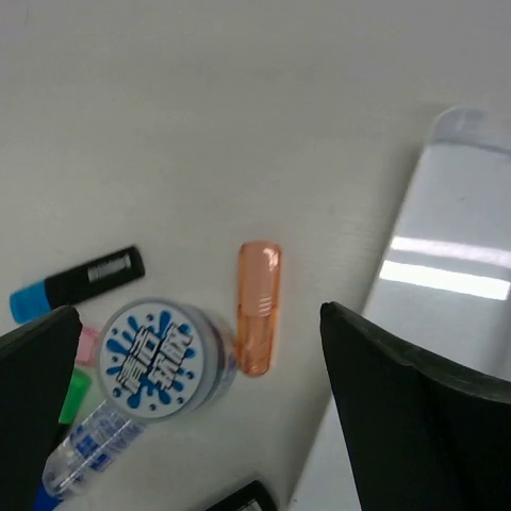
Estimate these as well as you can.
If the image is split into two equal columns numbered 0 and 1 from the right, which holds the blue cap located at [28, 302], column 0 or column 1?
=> Column 1
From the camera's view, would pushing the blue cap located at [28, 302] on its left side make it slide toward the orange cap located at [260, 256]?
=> Yes
